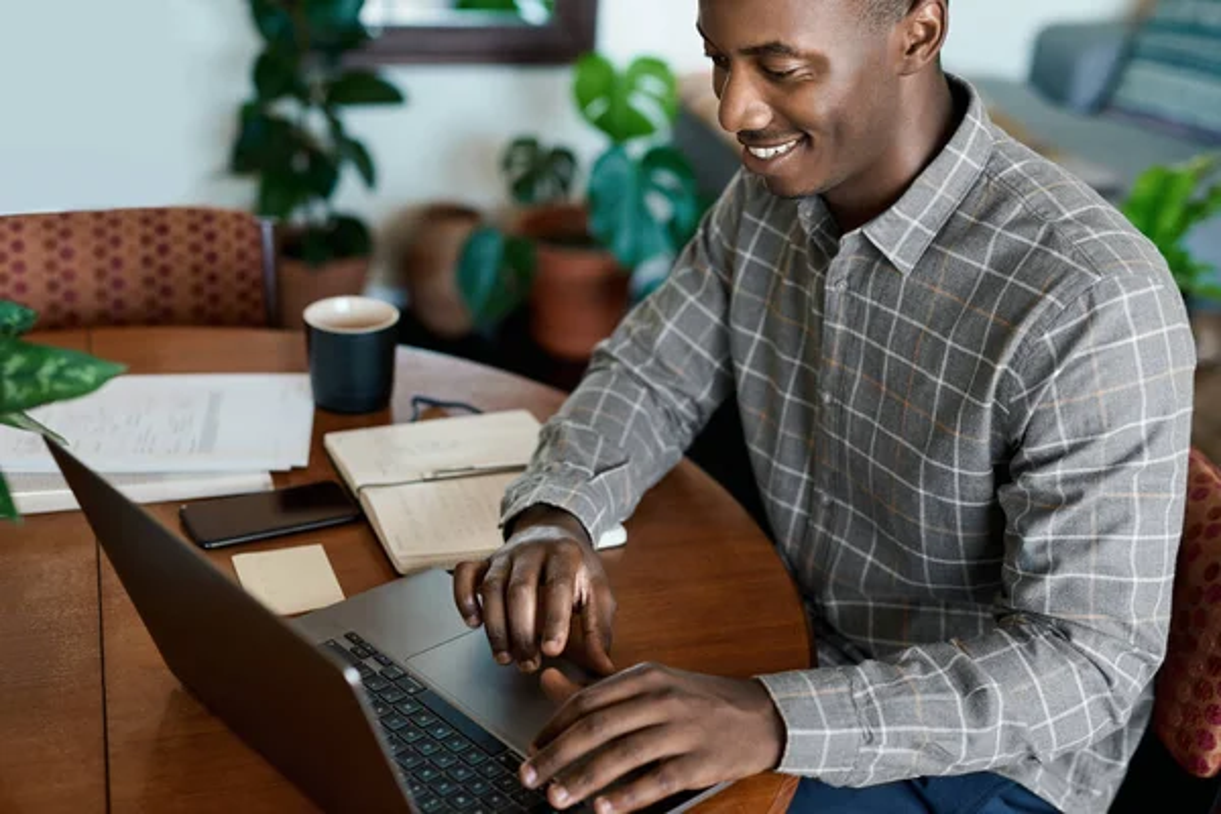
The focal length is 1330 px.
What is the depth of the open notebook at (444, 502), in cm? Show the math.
Opposite edges: (323, 439), (539, 437)
Actual size across the line of sight ≈ 21.2 cm
Size in pixels = √((539 − 323)² + (439 − 437)²) = 216 px
Distance = focal length × actual size ÷ size in pixels = 1330 × 21.2 ÷ 216 = 130.5 cm
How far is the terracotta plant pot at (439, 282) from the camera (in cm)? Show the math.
Opposite edges: (447, 203), (435, 335)
Actual size across the line of sight ≈ 34.6 cm
Size in pixels = √((447 − 435)² + (335 − 203)²) = 133 px
Distance = focal length × actual size ÷ size in pixels = 1330 × 34.6 ÷ 133 = 346.0 cm
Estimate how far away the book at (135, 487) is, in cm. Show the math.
Opposite edges: (9, 489), (273, 487)
Actual size across the line of sight ≈ 24.8 cm
Size in pixels = √((273 − 9)² + (489 − 487)²) = 264 px
Distance = focal length × actual size ÷ size in pixels = 1330 × 24.8 ÷ 264 = 124.9 cm
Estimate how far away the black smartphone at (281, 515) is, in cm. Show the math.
Opposite edges: (183, 529), (355, 500)
Actual size across the line of sight ≈ 16.0 cm
Size in pixels = √((355 − 183)² + (529 − 500)²) = 174 px
Distance = focal length × actual size ÷ size in pixels = 1330 × 16.0 ÷ 174 = 122.3 cm
